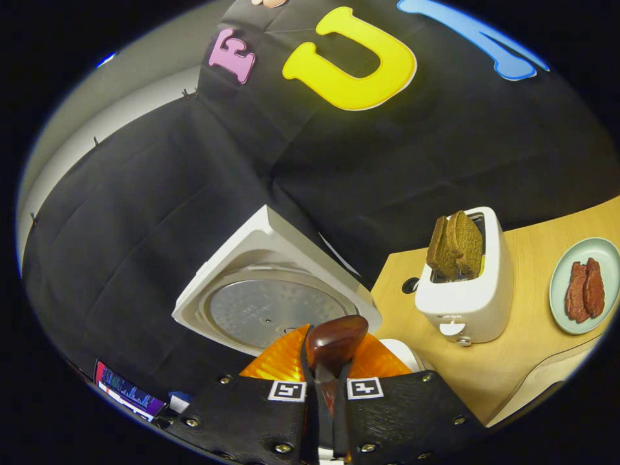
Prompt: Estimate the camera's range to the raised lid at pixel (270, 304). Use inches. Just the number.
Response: 7.8

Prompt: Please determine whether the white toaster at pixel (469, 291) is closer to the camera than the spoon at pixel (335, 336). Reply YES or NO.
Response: NO.

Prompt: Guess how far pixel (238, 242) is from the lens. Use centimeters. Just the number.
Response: 15.6

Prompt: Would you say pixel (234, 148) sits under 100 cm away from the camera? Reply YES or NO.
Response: YES.

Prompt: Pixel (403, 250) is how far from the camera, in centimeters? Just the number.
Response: 56.2

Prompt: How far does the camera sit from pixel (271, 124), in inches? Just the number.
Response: 21.9

